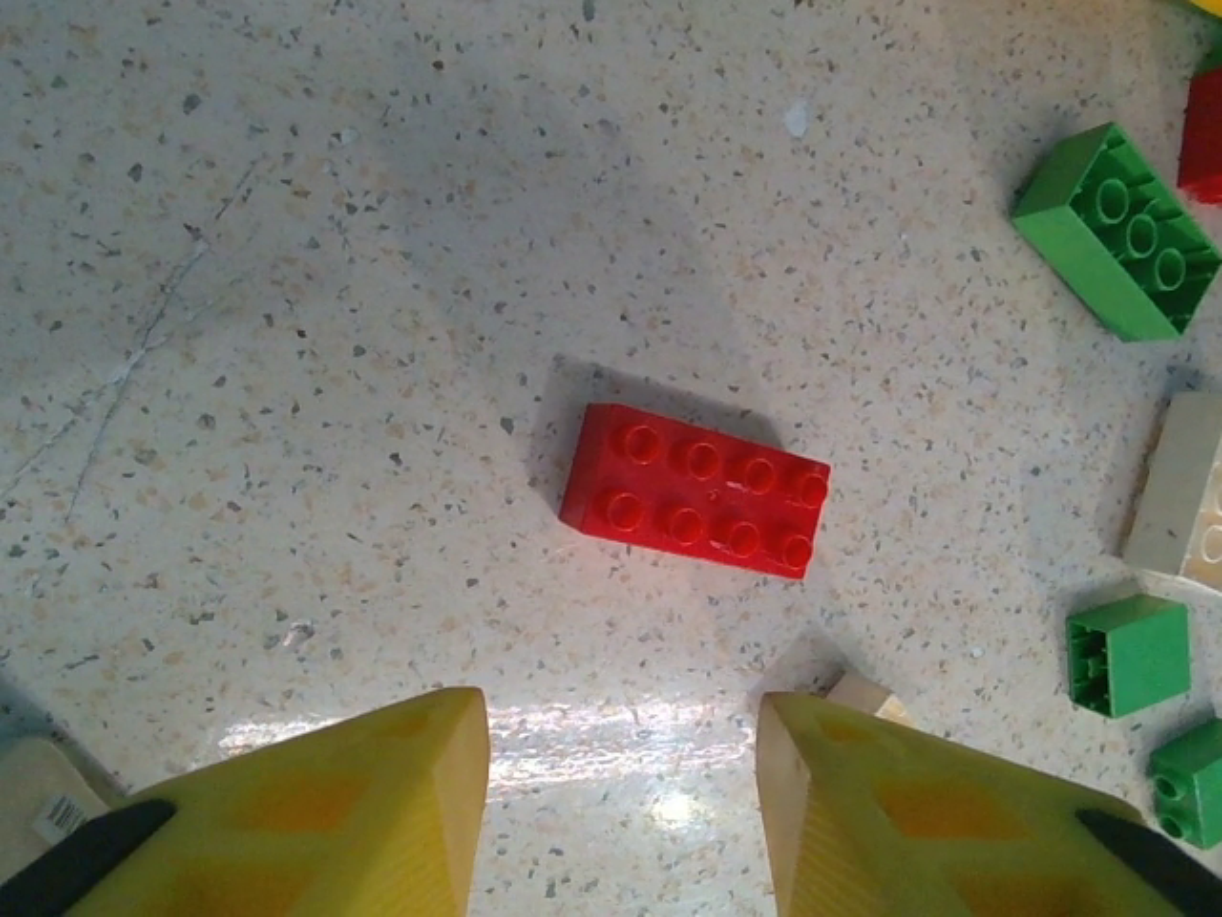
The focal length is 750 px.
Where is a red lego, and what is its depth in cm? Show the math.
Position in the image: (695, 491)
Edges: (571, 461), (817, 524)
Apparent size = √((817 − 571)² + (524 − 461)²) = 254 px
Real size ≈ 6.6 cm
Distance from the camera = focal length × real size / apparent size = 750 × 6.6 / 254 = 19.5 cm
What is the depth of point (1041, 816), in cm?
6.1
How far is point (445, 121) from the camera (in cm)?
17.5
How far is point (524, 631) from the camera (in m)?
0.19
